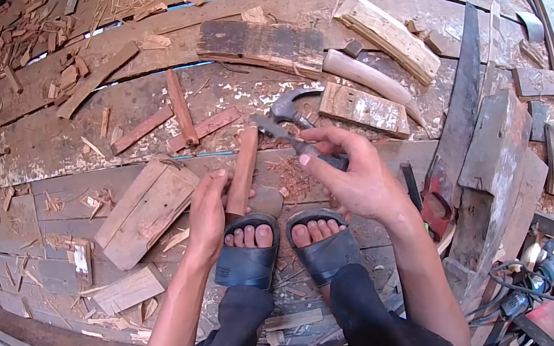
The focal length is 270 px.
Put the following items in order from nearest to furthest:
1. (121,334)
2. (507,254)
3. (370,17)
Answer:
(370,17) < (507,254) < (121,334)

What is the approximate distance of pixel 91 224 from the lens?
0.50 m

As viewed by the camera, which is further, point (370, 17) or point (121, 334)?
point (121, 334)

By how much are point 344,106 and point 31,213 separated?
787 mm

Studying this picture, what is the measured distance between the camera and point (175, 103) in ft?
1.50

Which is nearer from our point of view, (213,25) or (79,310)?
(213,25)

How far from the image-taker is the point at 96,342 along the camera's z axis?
51.0cm

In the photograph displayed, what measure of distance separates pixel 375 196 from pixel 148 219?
38.3cm

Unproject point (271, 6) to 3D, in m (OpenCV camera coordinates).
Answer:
(-0.005, -0.324, 0.459)

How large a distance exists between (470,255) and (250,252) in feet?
1.47

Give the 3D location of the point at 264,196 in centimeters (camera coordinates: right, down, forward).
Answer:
(-2.2, 4.3, 49.5)

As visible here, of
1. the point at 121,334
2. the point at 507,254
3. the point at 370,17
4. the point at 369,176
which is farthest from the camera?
the point at 121,334

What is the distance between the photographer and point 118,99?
18.75 inches

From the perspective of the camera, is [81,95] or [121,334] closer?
[81,95]

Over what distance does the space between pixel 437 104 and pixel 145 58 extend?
0.60 metres

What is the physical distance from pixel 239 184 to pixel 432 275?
305 mm

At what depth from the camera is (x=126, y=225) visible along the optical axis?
45.0 cm

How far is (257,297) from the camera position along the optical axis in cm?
35.1

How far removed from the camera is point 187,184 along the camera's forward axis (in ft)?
1.49

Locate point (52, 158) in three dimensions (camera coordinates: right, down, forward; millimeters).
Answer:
(-529, -46, 483)

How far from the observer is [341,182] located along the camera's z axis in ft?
0.94

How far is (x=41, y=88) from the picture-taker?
0.46m

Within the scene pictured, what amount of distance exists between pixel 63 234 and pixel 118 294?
0.693 feet
